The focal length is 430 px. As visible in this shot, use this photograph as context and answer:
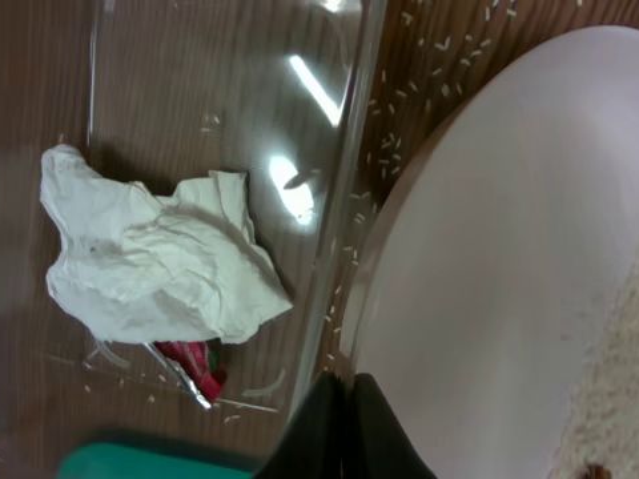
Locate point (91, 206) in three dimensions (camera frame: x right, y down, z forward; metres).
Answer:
(-0.133, -0.019, 0.260)

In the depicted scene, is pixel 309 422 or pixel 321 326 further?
pixel 321 326

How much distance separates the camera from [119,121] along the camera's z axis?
0.283 m

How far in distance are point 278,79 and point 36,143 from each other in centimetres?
16.3

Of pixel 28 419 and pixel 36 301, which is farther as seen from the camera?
pixel 28 419

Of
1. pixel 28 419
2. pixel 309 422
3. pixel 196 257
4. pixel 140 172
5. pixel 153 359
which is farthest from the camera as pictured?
pixel 28 419

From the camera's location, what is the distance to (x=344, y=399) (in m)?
0.086

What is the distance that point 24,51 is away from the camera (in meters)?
0.276

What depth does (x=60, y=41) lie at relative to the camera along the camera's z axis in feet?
0.883

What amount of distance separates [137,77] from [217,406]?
242mm

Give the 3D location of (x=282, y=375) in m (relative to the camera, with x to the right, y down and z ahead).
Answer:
(-0.027, 0.102, 0.324)

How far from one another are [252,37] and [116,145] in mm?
113

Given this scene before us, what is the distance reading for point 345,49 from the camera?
25.3cm

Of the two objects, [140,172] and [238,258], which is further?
[140,172]

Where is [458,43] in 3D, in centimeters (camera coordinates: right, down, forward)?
(8.0, -11.3, 24.3)

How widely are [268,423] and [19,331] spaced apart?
18.6 cm

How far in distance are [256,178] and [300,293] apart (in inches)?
3.30

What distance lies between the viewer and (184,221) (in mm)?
262

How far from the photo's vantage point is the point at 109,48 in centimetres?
27.0

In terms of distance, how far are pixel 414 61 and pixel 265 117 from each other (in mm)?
96

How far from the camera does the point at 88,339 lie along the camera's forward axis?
331mm

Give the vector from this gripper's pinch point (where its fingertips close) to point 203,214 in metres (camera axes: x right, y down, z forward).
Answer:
(-0.076, -0.050, 0.174)

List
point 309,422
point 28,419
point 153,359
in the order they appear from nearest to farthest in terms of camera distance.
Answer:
point 309,422 → point 153,359 → point 28,419

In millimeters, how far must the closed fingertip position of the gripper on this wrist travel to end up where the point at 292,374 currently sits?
238

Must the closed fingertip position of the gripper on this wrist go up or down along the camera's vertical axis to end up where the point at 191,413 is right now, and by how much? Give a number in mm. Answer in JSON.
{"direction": "down", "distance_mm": 102}

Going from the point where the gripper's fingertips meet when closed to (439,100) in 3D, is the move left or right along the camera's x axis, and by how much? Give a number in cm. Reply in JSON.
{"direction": "right", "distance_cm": 6.7}

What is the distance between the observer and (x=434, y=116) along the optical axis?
0.257 m
